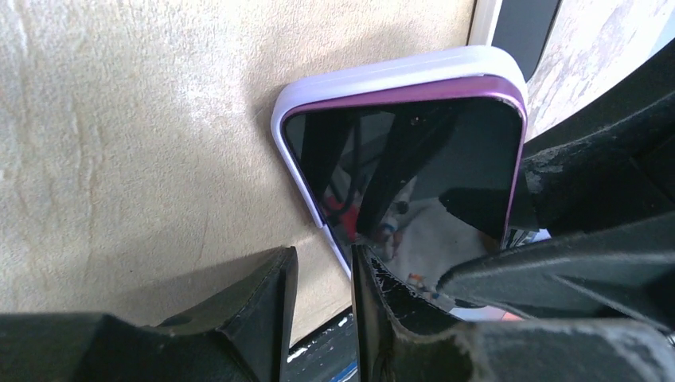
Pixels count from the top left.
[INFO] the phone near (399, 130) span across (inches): 2.9
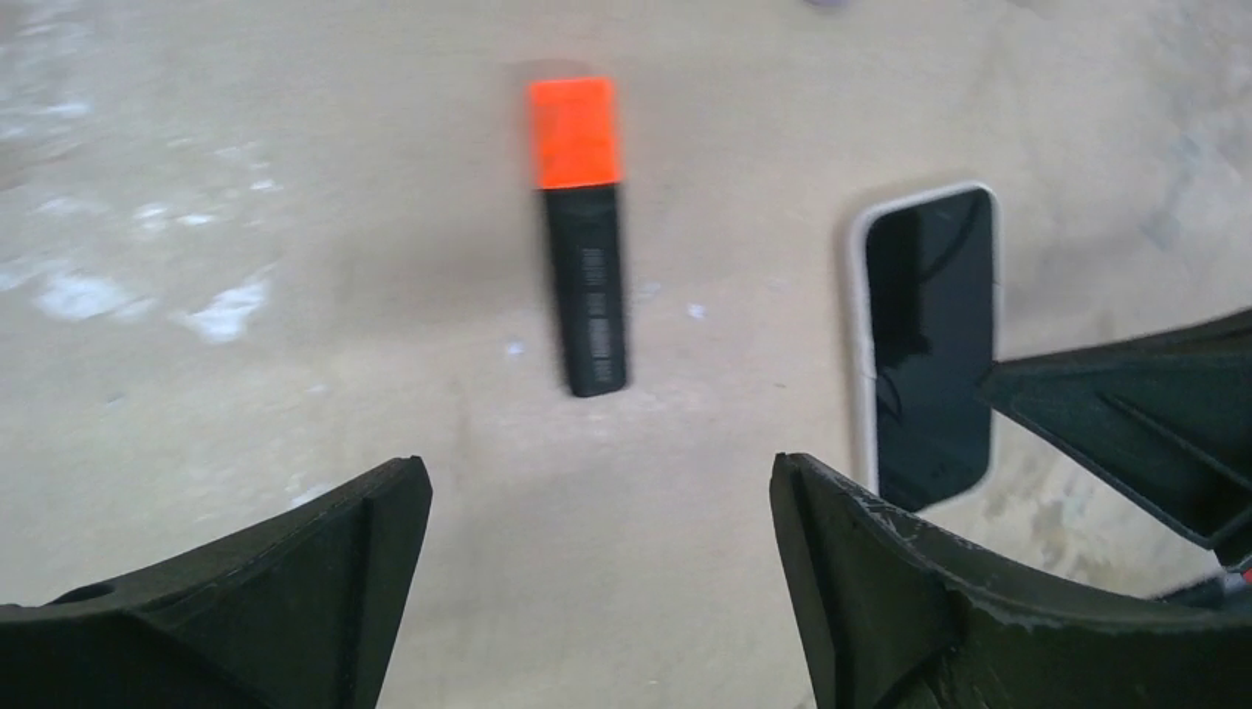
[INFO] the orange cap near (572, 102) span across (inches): 1.0
